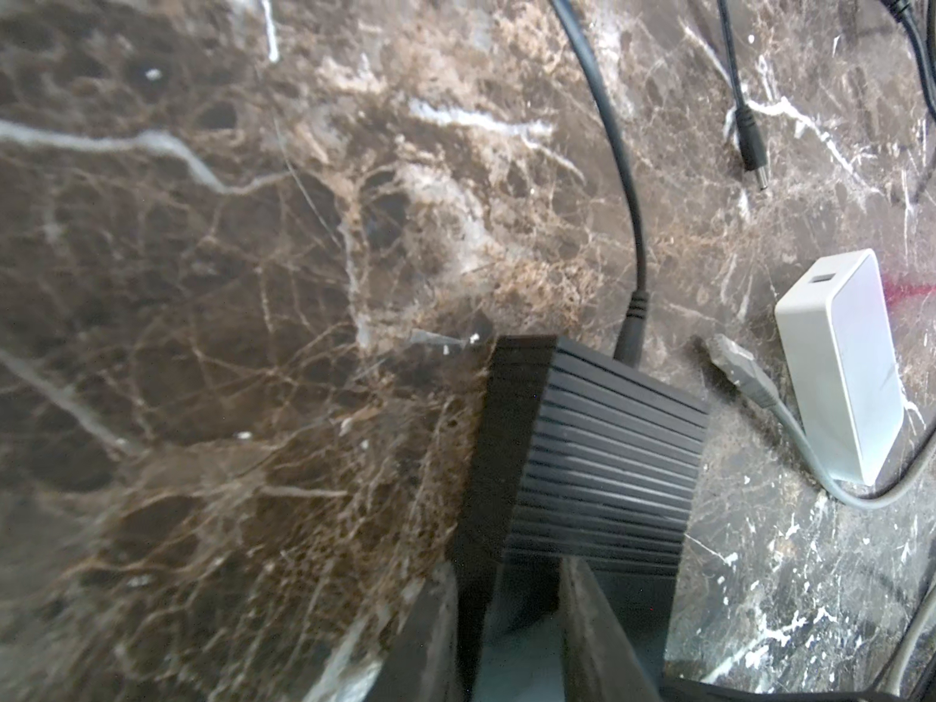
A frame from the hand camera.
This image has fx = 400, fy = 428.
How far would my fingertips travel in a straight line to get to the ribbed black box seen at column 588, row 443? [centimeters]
About 3.8 cm.

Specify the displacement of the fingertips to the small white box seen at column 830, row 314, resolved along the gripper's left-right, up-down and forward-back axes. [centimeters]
Right: 15.3 cm, then up: 2.1 cm, then forward: 11.1 cm.

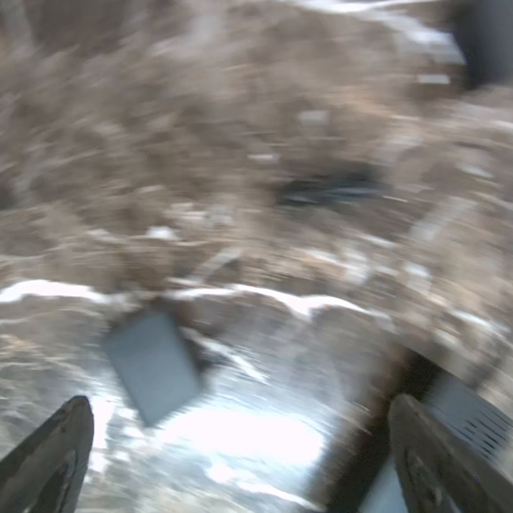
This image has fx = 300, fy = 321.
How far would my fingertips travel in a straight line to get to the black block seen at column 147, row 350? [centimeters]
About 6.5 cm.

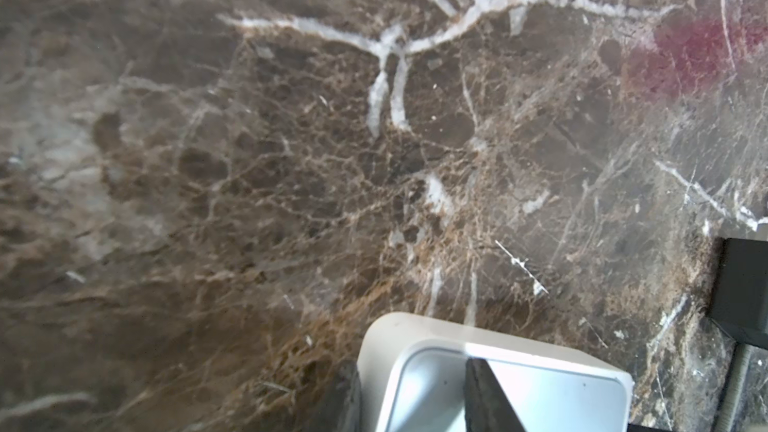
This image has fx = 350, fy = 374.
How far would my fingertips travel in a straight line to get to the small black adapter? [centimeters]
About 21.1 cm.

